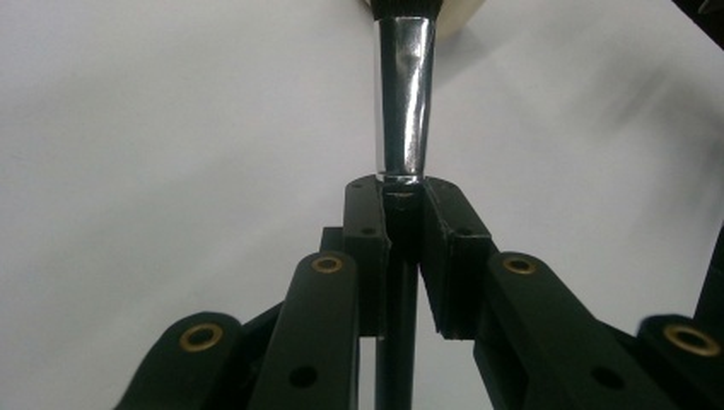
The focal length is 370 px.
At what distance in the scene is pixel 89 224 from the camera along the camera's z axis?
6.33 inches

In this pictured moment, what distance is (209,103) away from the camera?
20.1 centimetres

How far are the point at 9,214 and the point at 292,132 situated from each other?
13.0cm

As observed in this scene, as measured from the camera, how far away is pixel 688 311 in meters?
0.269

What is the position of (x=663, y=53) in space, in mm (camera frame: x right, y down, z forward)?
(319, -160, 389)

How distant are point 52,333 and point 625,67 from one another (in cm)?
47.1

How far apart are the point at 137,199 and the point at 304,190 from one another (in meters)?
0.079

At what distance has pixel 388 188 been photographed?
0.289 ft

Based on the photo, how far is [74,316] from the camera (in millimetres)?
147

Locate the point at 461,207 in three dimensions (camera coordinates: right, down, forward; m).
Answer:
(0.022, 0.001, 0.082)

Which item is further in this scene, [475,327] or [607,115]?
[607,115]

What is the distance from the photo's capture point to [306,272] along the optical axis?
6.9 centimetres

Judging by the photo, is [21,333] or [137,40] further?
[137,40]

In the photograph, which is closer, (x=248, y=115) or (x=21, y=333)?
(x=21, y=333)

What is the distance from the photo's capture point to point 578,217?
26.6 centimetres

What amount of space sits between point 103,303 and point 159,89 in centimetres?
11.0

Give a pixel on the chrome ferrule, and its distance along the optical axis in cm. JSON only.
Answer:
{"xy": [405, 103], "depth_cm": 8.1}

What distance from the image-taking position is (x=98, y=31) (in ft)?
0.637
